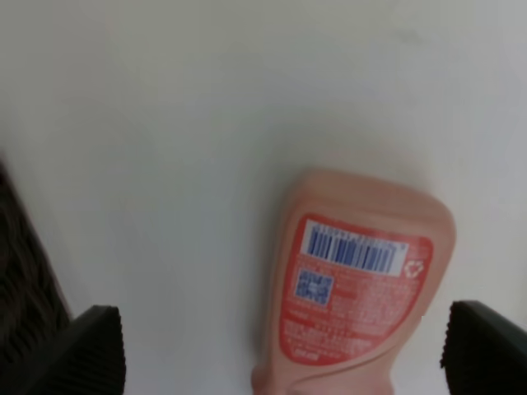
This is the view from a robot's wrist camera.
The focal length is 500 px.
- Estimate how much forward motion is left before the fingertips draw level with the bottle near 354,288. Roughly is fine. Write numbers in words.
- Four centimetres
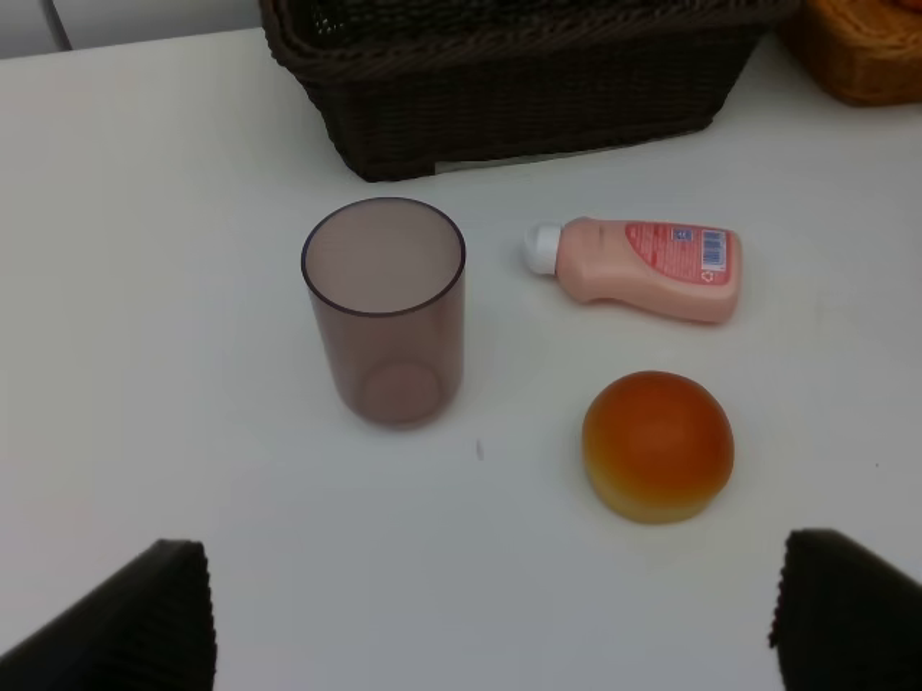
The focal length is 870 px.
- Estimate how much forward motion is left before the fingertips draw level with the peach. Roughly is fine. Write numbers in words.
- Twenty-three centimetres
